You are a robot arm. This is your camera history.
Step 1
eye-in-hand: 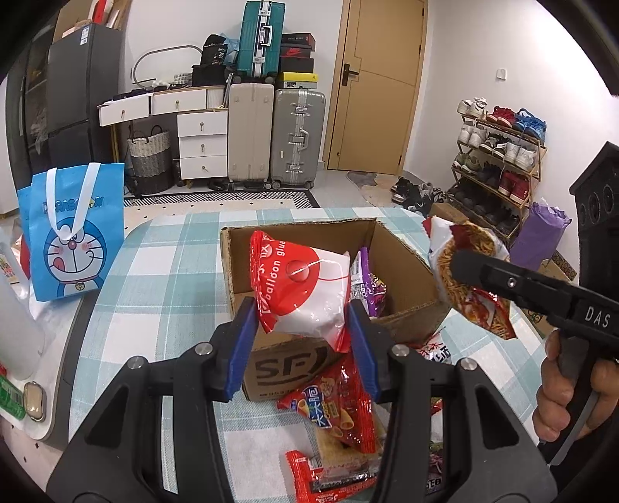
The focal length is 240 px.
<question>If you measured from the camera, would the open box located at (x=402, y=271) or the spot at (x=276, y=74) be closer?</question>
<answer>That's the open box located at (x=402, y=271).</answer>
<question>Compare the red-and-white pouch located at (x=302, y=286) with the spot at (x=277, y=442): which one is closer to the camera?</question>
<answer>The red-and-white pouch located at (x=302, y=286) sits closer.</answer>
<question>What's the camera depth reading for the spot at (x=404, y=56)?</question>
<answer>Estimated at 214.4cm.</answer>
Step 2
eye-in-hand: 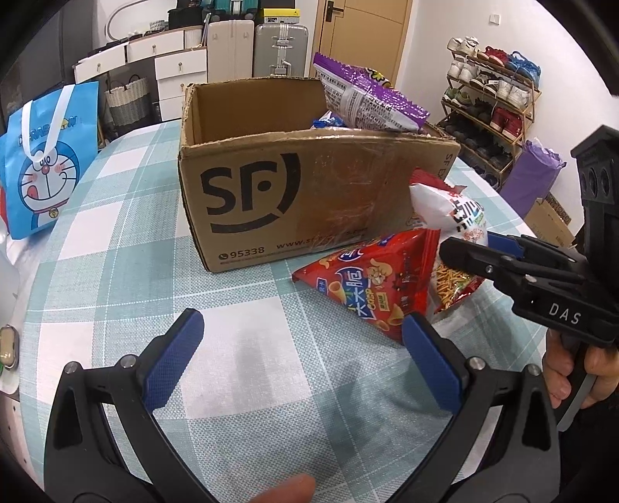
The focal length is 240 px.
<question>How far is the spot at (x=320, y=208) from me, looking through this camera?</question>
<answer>17.8cm or so.</answer>
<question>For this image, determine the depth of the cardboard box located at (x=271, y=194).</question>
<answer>It's about 15.1cm away.</answer>
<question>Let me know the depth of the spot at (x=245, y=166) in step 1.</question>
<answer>Around 181.1cm.</answer>
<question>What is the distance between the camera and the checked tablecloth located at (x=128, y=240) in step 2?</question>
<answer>21.0cm from the camera.</answer>
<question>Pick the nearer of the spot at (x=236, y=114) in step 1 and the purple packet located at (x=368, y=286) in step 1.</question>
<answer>The purple packet located at (x=368, y=286) in step 1.</answer>
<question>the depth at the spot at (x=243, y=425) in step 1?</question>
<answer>19.9cm or so.</answer>
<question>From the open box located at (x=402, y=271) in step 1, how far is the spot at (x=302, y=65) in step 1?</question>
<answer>The distance is about 199.3cm.</answer>
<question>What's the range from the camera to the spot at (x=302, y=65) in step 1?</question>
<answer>Its depth is about 159.0cm.</answer>
